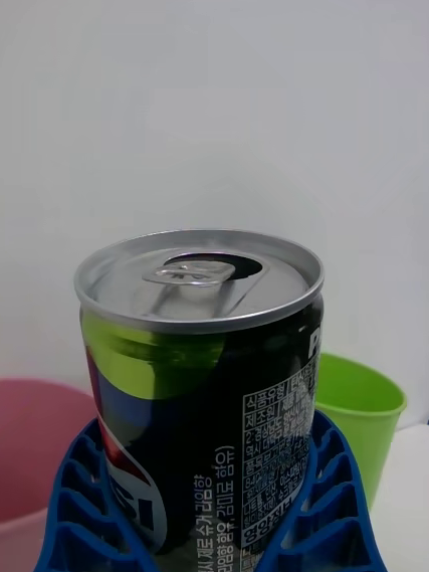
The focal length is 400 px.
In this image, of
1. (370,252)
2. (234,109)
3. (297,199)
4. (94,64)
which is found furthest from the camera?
(370,252)

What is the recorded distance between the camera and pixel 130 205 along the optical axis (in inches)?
14.10

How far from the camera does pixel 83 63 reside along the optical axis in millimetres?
309

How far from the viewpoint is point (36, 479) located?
340mm

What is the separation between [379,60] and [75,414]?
0.52m

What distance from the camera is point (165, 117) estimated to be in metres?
0.35

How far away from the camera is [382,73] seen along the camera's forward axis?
19.27 inches

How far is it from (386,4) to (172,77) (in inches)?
12.01

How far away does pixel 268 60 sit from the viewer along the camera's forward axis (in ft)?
1.32

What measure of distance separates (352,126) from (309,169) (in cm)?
8.5

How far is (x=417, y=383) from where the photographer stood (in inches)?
31.03

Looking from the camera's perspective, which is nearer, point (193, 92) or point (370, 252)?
point (193, 92)

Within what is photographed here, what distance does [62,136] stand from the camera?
31.3 centimetres

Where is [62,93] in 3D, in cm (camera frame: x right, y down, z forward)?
(-11.9, -15.1, 30.7)

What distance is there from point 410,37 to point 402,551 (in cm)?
65.4

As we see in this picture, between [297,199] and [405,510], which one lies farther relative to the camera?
[405,510]

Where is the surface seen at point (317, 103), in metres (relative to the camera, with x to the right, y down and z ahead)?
(0.119, -0.210, 0.449)

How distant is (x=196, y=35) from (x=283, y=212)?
202 mm

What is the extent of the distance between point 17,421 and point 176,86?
0.32 meters

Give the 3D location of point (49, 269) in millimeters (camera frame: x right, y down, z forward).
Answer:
(-141, -14, 336)

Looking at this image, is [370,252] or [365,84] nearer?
[365,84]

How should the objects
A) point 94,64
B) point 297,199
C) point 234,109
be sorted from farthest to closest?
point 297,199, point 234,109, point 94,64

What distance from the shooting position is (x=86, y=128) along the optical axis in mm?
321
